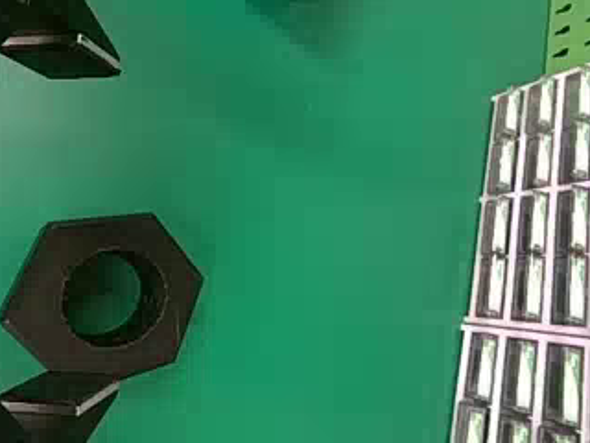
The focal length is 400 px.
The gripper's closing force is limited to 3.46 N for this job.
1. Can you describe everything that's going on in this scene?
A dark six-sided piece with a round hole through it is at the left, close to two black gripper jaws. The background is a mostly plain green surface. On the right is a pale-framed grid of dark and whitish rectangular compartments, with a bit of lighter green panel above it.
2. Distance from pixel <255, 318> to the black hexagonal nut at pixel <39, 296>, in millimeters? Leave out the unit.
159
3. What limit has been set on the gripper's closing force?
The closing force is limited to 3.46 N.
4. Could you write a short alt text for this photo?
A dark hexagonal nut sits near a gripper's jaws on a green surface, with a rack of clear-fronted compartments off to the right.
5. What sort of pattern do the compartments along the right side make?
A grid of repeated rectangles
